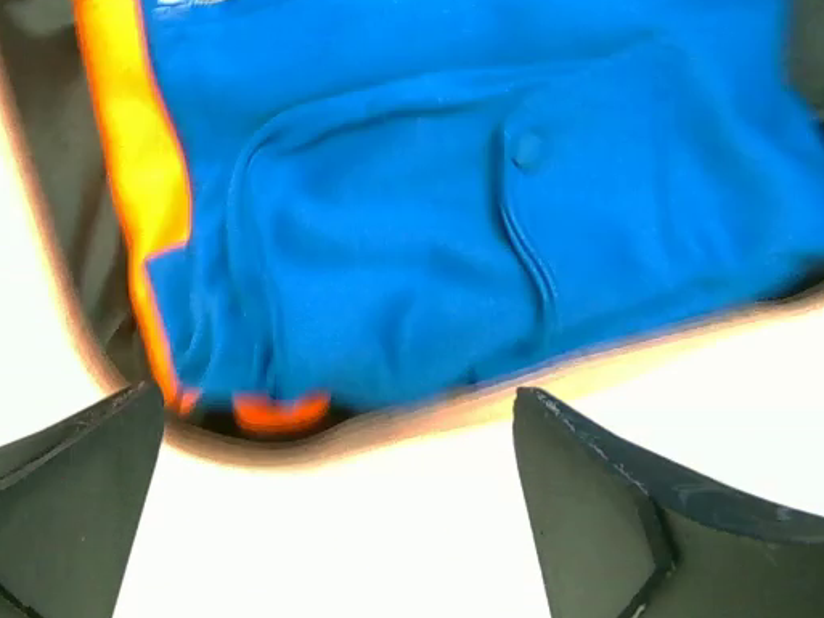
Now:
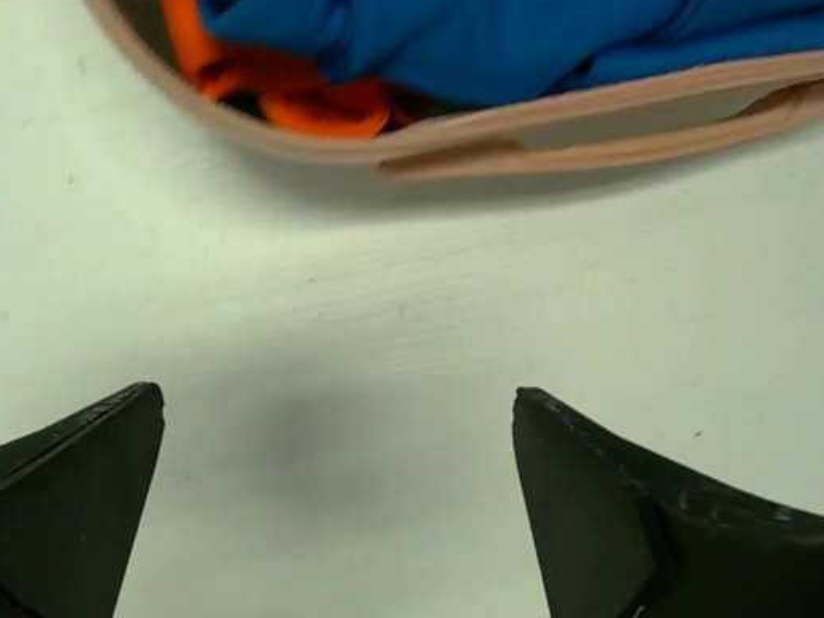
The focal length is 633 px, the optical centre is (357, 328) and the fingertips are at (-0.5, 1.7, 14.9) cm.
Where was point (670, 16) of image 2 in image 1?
[532, 328]
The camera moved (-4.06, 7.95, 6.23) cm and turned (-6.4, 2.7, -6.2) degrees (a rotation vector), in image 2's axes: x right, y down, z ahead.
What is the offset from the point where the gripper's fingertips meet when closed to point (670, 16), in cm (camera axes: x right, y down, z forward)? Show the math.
Match in image 1: (532, 328)
Lens distortion: small
Without the rotation = (532, 328) rotated by (6.4, -2.7, 6.2) degrees = (504, 275)
Disparity in y = 275 − 16 = 259 px
Pixels from centre = 275 − 328 = -53 px
Depth = (focal length × move down − pixels from centre × move ahead) ÷ disparity = (633 × 7.95 − (-53) × 6.23) ÷ 259 = (5032.35 − (-330.19)) ÷ 259 = 5362.54 ÷ 259 = 20.7 cm
Right of the camera ≈ 10.4 cm
Down from the camera ≈ -10.4 cm
Offset = (right, down, depth) − fingertips = (10.4, -10.4, 20.7) − (-0.5, 1.7, 14.9) = (10.9, -12.1, 5.8) cm
Would closing now pinch that exact spot? no
